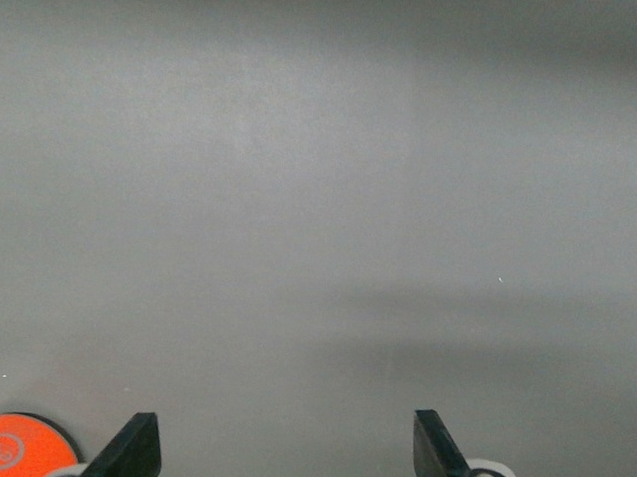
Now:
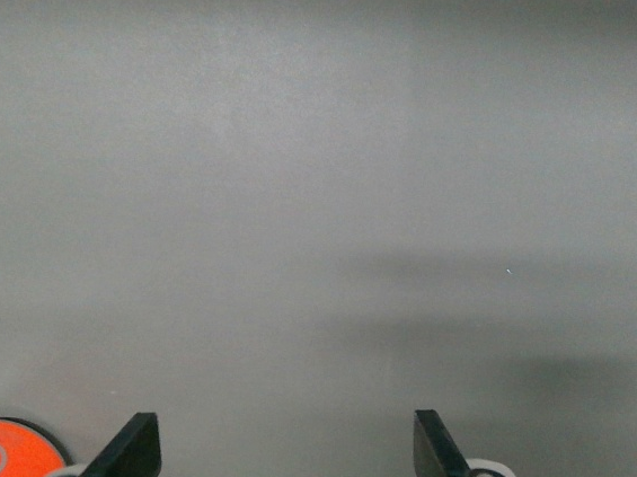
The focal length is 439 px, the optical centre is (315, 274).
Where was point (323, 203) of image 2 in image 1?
[331, 214]
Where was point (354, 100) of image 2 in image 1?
[362, 122]
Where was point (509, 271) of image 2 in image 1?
[501, 280]
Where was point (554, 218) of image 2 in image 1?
[542, 232]
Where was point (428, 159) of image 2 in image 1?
[428, 176]
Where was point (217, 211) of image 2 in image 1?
[233, 219]
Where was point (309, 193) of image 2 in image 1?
[319, 204]
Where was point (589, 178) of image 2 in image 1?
[573, 197]
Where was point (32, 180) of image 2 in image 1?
[63, 187]
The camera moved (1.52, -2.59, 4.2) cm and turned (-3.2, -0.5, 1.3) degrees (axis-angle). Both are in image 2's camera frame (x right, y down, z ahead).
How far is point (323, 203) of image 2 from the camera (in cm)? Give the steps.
Same point in image 1: (331, 214)
Lens distortion: small
Corrected for the turn = (331, 214) rotated by (3.2, 0.5, -1.3) degrees = (333, 188)
Shift in y = 188 - 203 = -15 px
Pixels from centre = 188 - 274 = -86 px
Depth = (focal length · move down - pixels from centre · move ahead) / shift = (439 · (-2.59) - (-86) · 4.2) / (-15) = (-1137.01 - (-361.2)) / (-15) = -775.81 / (-15) = 51.7 cm
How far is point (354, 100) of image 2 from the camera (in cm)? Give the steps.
Same point in image 1: (362, 122)
Lens distortion: small
Corrected for the turn = (362, 122) rotated by (3.2, 0.5, -1.3) degrees = (363, 93)
Shift in x = 363 - 354 = 9 px, too small to triangulate
Depth ≈ 49.3 cm
